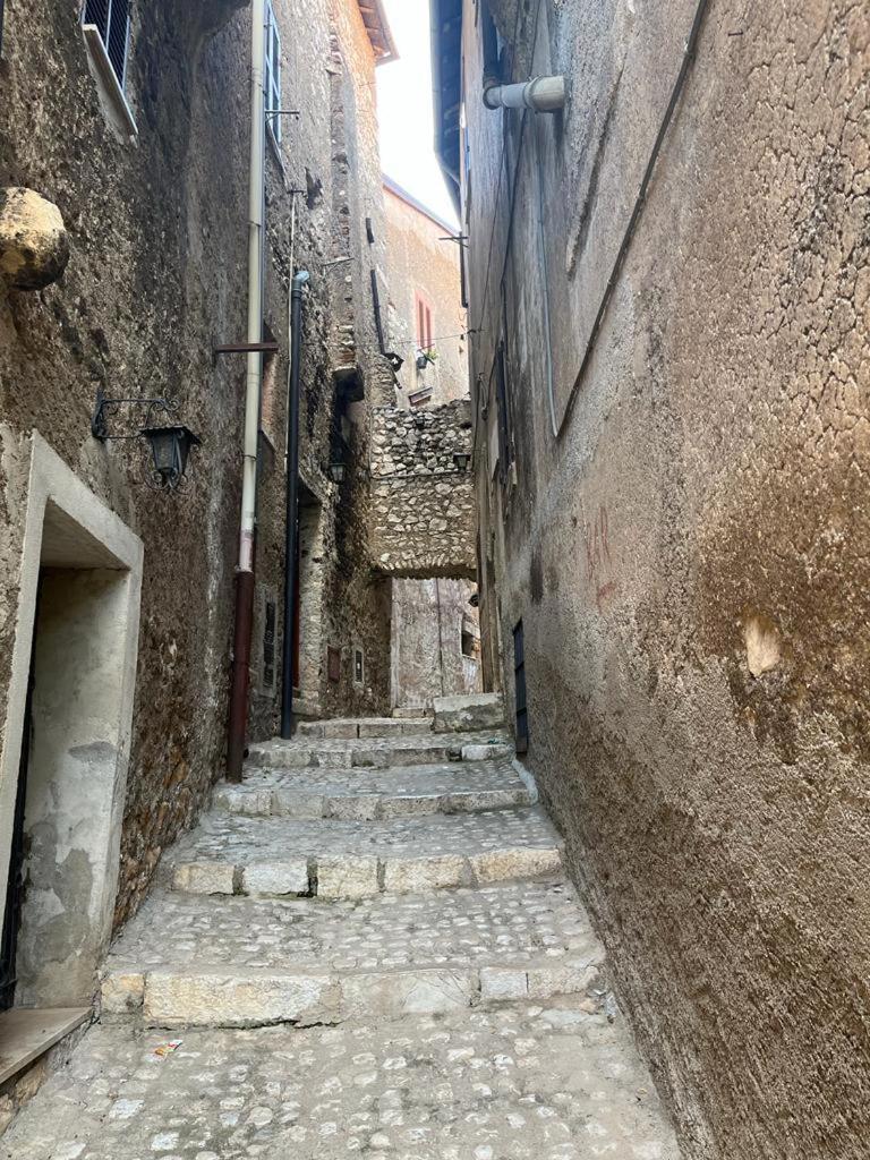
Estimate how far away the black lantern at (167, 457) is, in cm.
364.8
